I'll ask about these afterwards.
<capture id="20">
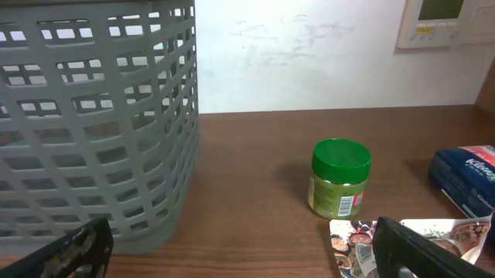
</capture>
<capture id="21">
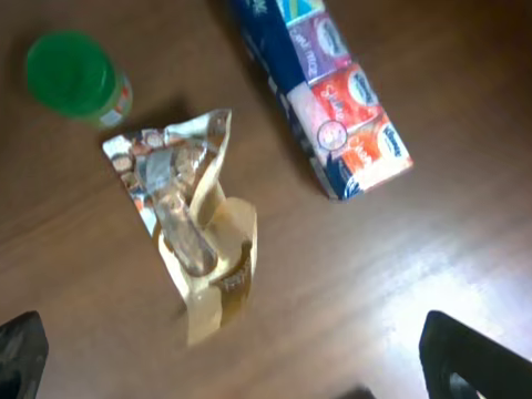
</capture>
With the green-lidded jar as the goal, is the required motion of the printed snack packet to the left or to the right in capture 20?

Left.

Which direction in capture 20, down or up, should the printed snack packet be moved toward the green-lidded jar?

Up.

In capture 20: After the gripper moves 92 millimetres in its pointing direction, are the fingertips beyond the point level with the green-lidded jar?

No.

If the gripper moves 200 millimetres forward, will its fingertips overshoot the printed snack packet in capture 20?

Yes.

